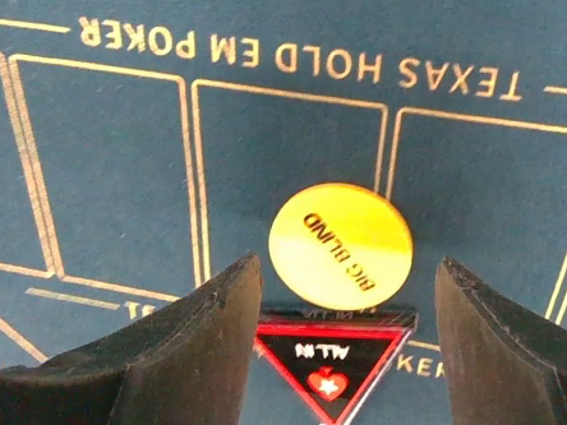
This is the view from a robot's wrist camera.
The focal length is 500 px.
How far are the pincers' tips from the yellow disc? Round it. about 2 cm
